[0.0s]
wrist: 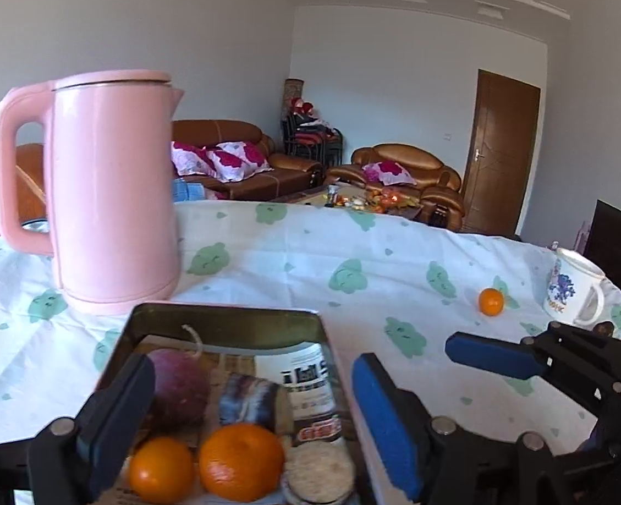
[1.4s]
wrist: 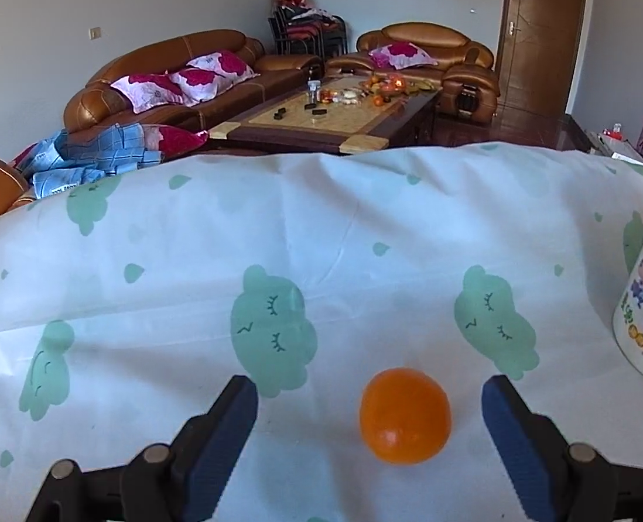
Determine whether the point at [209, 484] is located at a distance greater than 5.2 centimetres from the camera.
yes
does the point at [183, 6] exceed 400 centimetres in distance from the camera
no
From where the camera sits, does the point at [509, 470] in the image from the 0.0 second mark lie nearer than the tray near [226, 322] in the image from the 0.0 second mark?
yes
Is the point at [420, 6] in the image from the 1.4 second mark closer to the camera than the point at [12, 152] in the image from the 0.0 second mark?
no
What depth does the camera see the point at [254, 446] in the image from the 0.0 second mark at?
14.9 centimetres
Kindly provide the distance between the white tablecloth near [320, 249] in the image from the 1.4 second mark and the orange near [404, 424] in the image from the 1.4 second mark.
10.3 centimetres
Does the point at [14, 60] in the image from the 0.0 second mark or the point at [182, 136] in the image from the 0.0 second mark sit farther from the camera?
the point at [182, 136] in the image from the 0.0 second mark
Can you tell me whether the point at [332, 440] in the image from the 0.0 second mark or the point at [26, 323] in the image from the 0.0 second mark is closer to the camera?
the point at [332, 440] in the image from the 0.0 second mark
